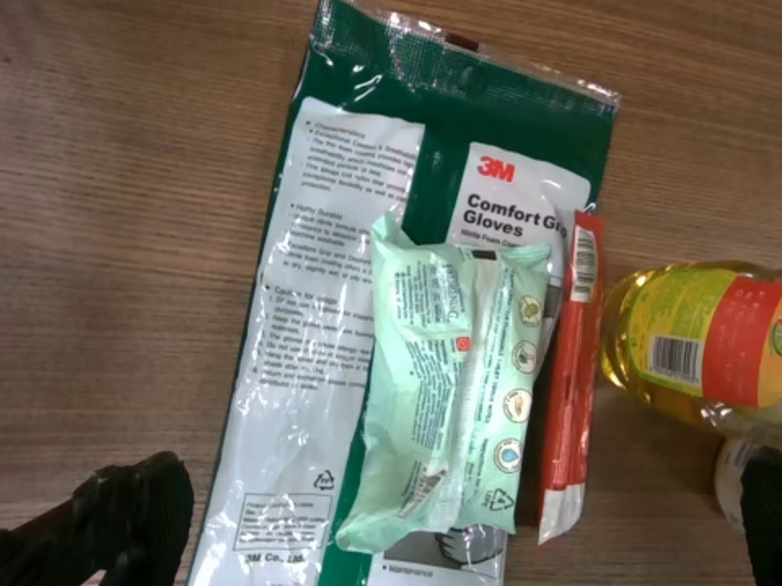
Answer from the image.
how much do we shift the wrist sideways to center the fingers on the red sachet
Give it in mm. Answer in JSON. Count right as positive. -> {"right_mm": 46}
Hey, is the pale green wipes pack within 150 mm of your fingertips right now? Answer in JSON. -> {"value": true}
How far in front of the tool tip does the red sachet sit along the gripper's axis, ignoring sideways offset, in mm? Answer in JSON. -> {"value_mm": 122}
